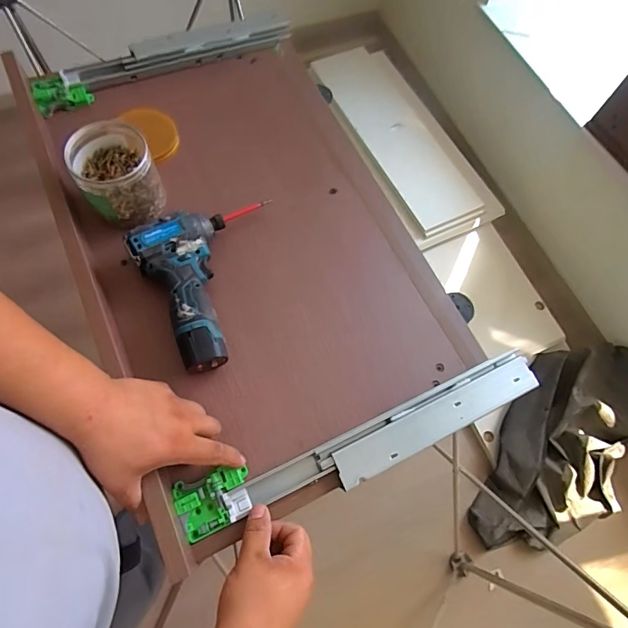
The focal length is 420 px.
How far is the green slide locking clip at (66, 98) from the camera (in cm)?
67.0
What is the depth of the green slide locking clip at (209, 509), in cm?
45.1
